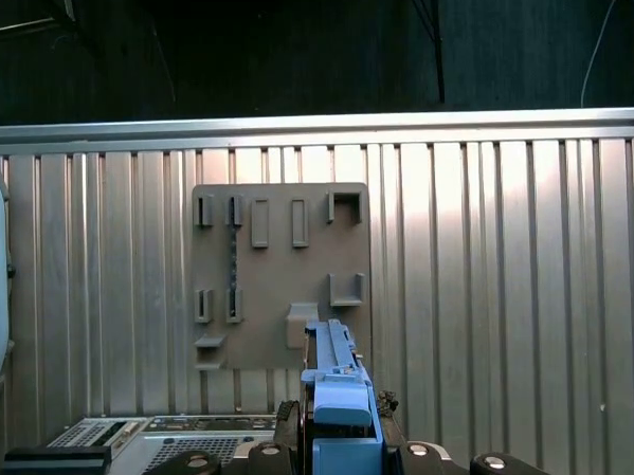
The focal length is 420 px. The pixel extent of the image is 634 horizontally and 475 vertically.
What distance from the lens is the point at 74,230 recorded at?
0.499 m

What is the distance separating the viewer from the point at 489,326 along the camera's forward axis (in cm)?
49.9

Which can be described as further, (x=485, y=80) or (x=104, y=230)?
(x=485, y=80)

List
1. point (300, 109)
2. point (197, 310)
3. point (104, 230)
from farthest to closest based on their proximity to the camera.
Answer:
point (300, 109), point (104, 230), point (197, 310)

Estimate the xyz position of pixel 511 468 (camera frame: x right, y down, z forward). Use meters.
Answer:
(0.048, 0.056, 0.101)

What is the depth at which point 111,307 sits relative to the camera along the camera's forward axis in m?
0.496

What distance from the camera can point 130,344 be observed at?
0.495m

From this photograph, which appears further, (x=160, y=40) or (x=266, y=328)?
(x=160, y=40)

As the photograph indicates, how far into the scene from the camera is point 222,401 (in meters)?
0.492

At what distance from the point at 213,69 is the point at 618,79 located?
1297 mm

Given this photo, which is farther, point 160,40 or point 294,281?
point 160,40

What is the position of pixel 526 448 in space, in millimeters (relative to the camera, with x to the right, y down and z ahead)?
(250, 251, 495)

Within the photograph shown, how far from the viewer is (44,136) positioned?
500mm

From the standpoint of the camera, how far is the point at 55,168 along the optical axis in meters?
0.501

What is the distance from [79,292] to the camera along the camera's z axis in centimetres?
49.7

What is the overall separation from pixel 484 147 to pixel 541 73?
106.8cm

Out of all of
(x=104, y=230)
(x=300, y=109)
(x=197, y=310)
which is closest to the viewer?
(x=197, y=310)

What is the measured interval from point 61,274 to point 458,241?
0.480 m

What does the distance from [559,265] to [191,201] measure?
1.470ft

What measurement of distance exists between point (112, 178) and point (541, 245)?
523mm

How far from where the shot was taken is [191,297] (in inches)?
19.55

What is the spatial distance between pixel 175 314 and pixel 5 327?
7.19 inches

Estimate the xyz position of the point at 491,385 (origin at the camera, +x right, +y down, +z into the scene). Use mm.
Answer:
(208, 177, 497)
